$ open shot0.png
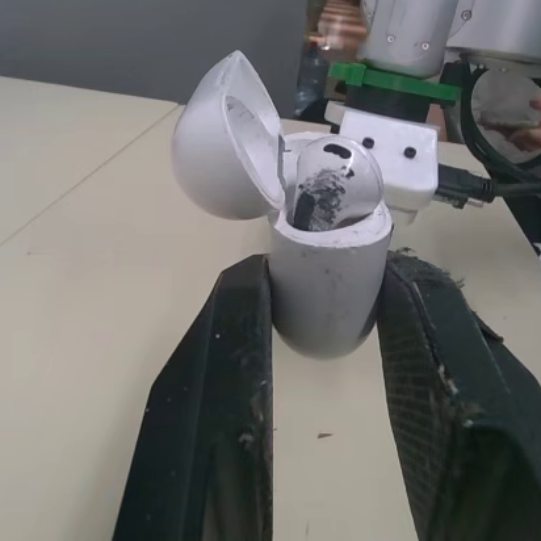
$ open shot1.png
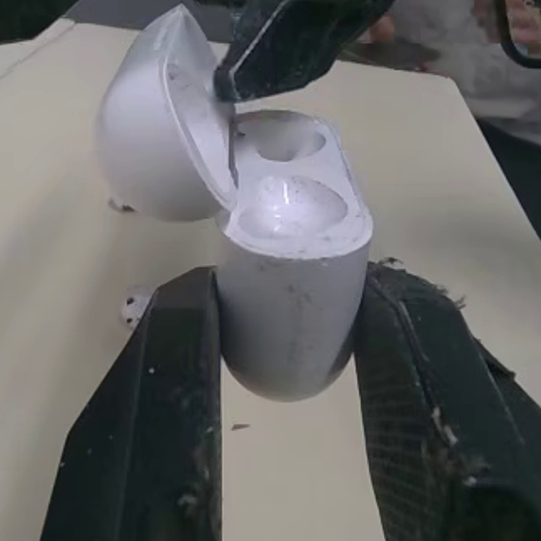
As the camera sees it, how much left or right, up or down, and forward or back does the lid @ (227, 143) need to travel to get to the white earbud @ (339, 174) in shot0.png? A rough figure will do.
17 mm to the right, 4 mm down and 6 mm forward
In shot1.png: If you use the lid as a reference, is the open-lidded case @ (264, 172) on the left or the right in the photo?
Right
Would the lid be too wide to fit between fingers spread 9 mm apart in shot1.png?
Yes
